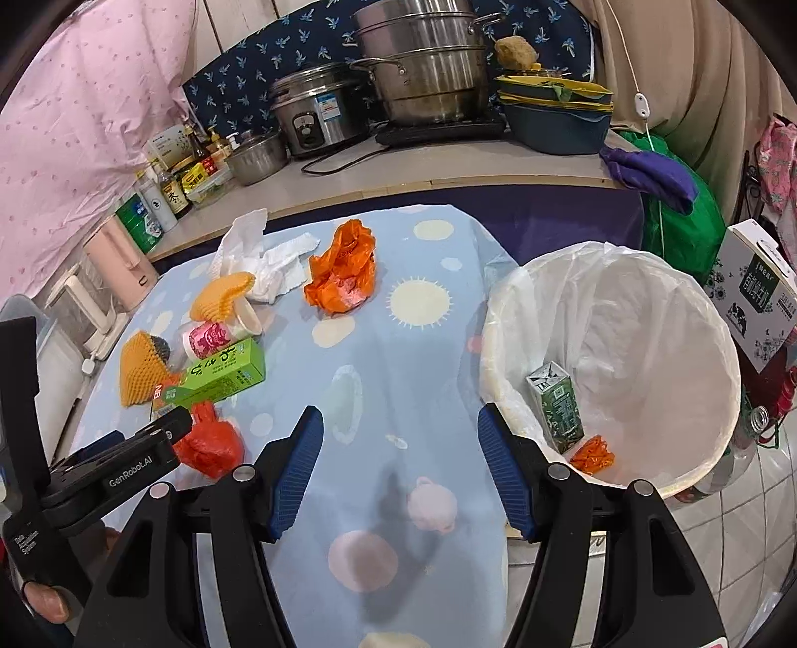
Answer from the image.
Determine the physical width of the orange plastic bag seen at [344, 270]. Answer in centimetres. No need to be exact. about 6 cm
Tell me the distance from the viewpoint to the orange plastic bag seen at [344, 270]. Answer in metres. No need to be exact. about 0.31 m
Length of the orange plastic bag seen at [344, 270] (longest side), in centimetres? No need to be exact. about 9 cm
